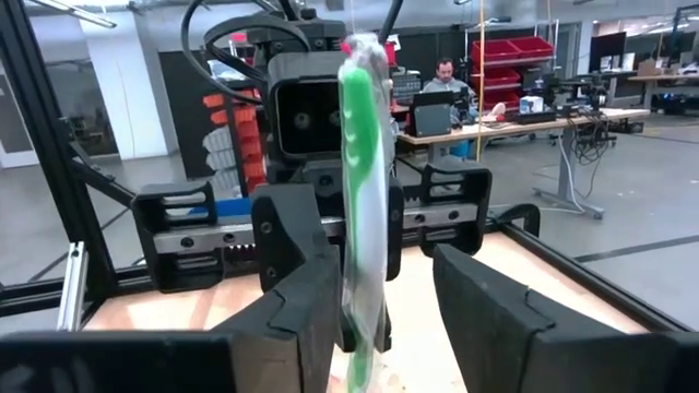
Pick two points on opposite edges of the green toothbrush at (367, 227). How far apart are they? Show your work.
Real span ≈ 1.3 cm
Edges: (348, 228), (387, 227)
Apparent span = √((387 - 348)² + (228 - 227)²) = 39 px
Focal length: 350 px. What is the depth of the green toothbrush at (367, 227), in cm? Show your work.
Depth = focal length · real span / apparent span = 350 · 1.3 / 39 = 11.7 cm
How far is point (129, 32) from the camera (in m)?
4.467
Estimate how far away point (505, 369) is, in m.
0.066
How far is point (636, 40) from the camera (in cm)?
481.4
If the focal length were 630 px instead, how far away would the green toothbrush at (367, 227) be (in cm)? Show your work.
Depth = focal length · real span / apparent span = 630 · 1.3 / 39 = 21.0 cm
